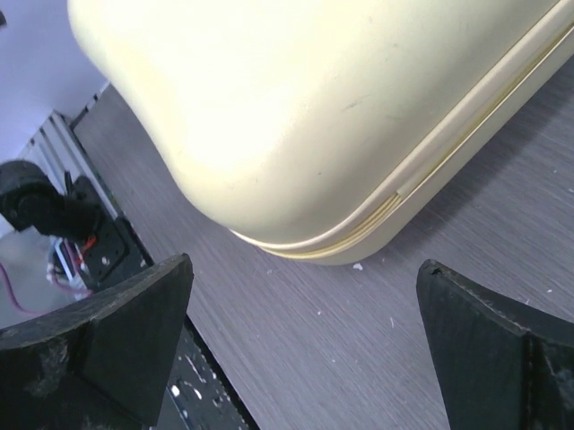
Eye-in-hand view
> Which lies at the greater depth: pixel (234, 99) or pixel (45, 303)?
I think pixel (45, 303).
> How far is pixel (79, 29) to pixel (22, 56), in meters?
I get 0.458m.
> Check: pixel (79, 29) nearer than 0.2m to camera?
No
